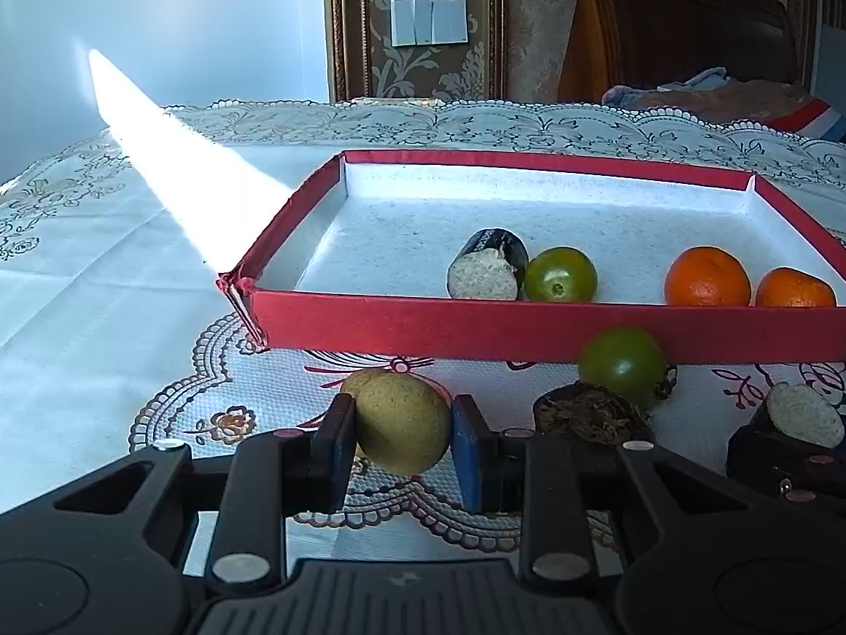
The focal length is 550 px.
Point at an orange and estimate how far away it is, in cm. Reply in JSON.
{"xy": [706, 276], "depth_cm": 21.7}
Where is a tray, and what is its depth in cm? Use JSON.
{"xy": [349, 266], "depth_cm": 30.0}
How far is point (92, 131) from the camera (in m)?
0.77
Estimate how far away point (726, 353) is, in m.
0.21
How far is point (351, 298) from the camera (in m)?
0.21
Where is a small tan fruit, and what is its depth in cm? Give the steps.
Position in the image: (402, 417)
Edge pixels: (401, 373), (405, 474)
Apparent span = √((405 − 401)² + (474 − 373)²) = 101 px
Physical span ≈ 2.8 cm
Distance = focal length × physical span / apparent span = 550 × 2.8 / 101 = 15.2 cm
